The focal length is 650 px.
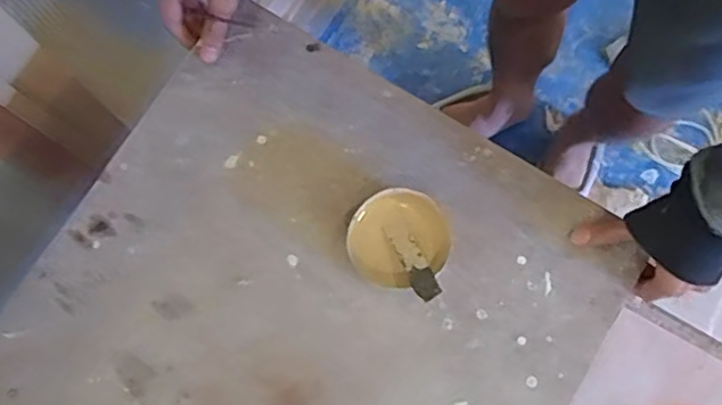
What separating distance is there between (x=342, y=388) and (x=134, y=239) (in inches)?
8.70

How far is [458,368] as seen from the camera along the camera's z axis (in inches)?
21.95

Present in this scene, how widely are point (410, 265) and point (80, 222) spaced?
0.290 m

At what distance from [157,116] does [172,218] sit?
0.312 ft

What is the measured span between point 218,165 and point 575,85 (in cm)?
90.4

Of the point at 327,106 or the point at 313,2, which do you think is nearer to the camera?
the point at 327,106

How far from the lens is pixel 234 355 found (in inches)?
21.70

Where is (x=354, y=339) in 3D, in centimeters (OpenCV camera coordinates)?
(-0.5, 11.9, 56.5)

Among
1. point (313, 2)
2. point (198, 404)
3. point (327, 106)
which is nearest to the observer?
point (198, 404)

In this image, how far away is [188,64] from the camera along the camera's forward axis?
23.68 inches

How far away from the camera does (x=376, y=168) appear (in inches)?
23.15

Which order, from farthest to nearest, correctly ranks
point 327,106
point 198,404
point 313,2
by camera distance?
point 313,2 > point 327,106 > point 198,404

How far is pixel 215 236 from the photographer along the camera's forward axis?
57.0 cm

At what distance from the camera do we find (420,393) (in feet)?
1.821

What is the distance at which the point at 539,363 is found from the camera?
0.561 m

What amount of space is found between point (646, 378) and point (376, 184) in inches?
30.42

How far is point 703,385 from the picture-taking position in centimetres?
110.4

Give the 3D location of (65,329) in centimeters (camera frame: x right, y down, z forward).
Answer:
(-25.0, 10.8, 55.0)

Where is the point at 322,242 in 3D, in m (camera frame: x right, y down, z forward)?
(-0.034, 0.036, 0.575)

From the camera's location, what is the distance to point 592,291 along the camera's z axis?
0.573 meters

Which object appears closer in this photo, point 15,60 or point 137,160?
point 137,160

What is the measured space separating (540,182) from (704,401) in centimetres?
74.4

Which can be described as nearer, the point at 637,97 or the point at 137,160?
the point at 137,160
